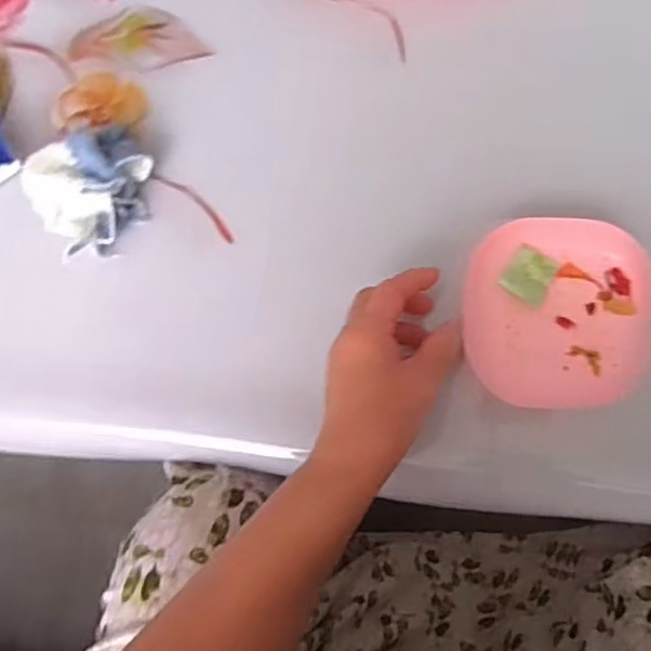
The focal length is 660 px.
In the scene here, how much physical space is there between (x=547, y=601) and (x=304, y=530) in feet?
1.028

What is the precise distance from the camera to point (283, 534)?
1.144 ft

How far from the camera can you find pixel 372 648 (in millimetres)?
512

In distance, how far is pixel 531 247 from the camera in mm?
442

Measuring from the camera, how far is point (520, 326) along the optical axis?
0.440 metres

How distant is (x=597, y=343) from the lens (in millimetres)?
427

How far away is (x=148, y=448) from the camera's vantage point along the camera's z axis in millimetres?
545

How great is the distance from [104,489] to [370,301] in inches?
27.64

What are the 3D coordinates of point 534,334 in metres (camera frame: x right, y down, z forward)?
(0.148, 0.006, 0.440)

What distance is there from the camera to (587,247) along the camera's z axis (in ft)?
1.417

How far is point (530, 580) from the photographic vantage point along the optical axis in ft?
1.900

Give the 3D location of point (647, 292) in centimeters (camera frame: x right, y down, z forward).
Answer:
(22.1, -2.2, 41.4)

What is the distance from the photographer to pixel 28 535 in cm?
97.8

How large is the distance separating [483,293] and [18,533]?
31.09 inches

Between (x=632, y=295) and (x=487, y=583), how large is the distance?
1.085ft

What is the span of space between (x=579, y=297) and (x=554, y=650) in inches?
10.50

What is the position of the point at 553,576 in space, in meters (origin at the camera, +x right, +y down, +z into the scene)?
(0.203, 0.220, 0.561)
